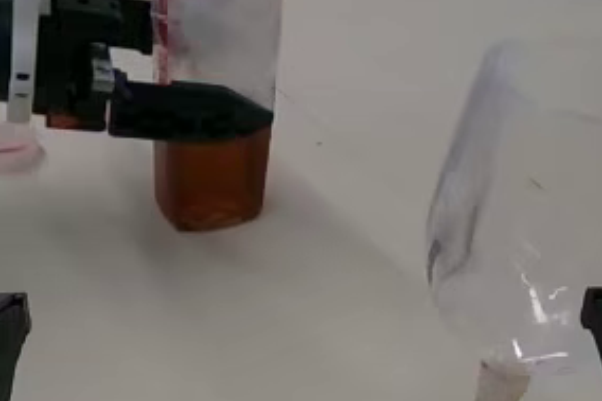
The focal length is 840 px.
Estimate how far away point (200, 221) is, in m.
0.425
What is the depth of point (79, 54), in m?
0.378
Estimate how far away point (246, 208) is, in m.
0.430
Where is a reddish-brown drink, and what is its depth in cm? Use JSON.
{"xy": [217, 172], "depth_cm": 40.7}
